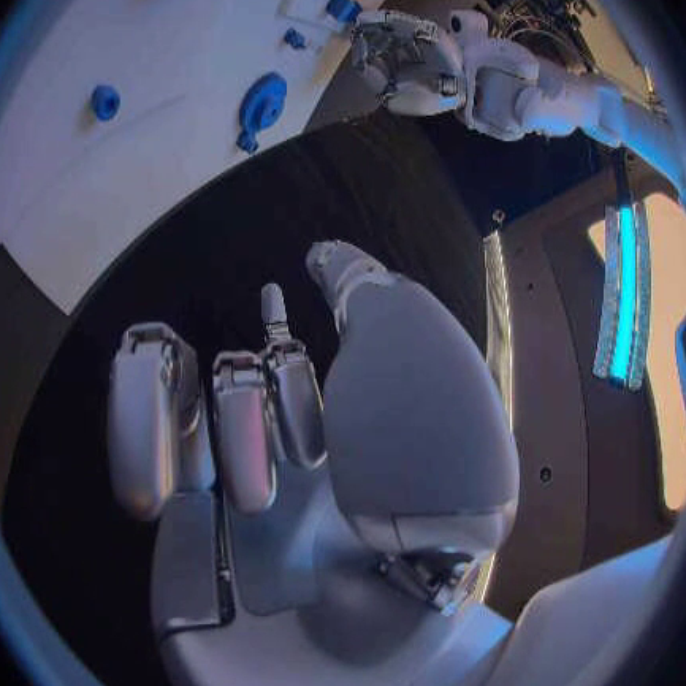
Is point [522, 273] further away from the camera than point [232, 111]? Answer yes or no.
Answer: yes
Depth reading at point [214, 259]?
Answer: It's about 7.7 inches away.
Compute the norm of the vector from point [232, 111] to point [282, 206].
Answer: Somewhere around 5.3 inches.
